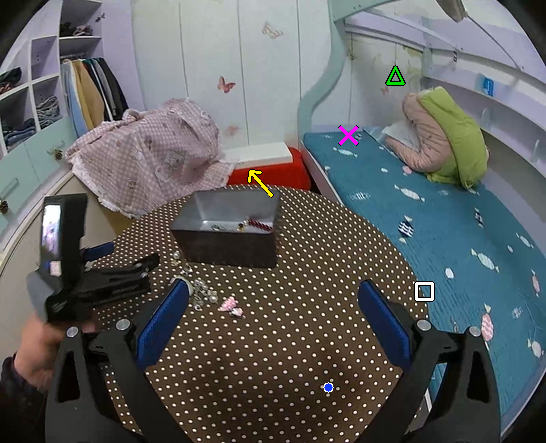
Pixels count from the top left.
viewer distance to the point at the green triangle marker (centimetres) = 116.9
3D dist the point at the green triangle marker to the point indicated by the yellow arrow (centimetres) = 142.3
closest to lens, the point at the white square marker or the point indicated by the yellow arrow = point at the white square marker
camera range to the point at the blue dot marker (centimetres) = 15.9
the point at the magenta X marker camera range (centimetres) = 142.0
